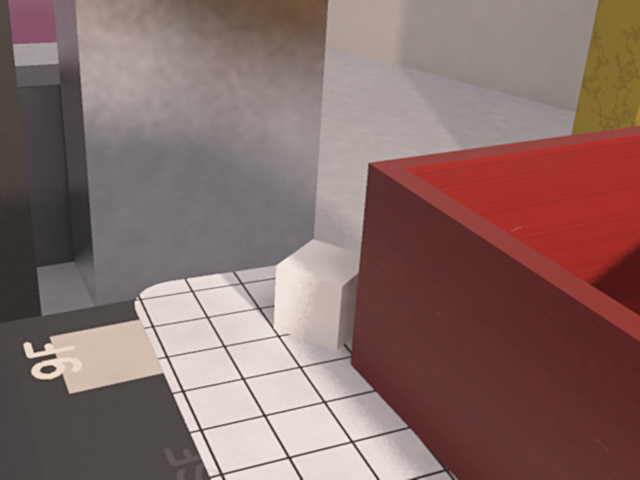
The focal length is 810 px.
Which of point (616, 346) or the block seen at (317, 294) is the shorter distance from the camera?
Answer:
Point (616, 346)
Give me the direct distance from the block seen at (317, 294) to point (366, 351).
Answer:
2.8 centimeters
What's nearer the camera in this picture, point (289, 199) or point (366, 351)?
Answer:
Point (366, 351)
